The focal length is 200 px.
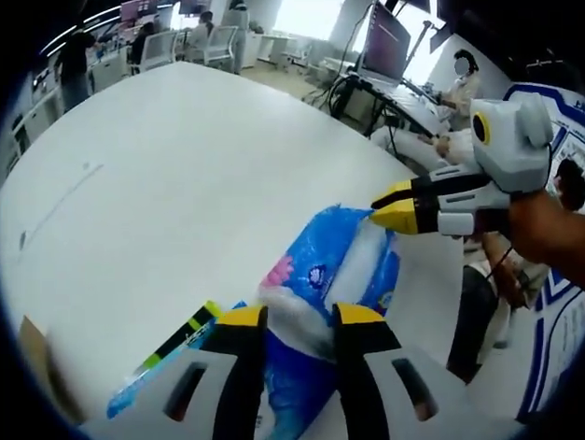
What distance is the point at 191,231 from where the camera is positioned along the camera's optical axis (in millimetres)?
183

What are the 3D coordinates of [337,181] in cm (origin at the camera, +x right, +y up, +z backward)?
(6.5, 5.6, -27.8)

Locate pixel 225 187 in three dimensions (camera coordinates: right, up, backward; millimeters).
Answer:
(-81, 39, -224)

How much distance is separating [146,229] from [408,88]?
1.694 m

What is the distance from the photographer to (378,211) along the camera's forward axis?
0.554ft

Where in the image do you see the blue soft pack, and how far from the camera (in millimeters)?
(333,275), 134 millimeters

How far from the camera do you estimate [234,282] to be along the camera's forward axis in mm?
167

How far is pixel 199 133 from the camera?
274mm

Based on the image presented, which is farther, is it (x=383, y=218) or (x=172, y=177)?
(x=172, y=177)

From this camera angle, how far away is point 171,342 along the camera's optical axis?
118mm

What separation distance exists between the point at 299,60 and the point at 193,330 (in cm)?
455.4

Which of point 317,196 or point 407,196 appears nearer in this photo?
point 407,196

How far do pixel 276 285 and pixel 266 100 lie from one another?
1.365 ft

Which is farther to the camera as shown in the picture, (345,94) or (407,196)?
(345,94)

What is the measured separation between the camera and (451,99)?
3.260ft

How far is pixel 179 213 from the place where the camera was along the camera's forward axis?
0.190 metres

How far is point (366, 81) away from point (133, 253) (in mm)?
551

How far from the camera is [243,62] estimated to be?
251.6cm
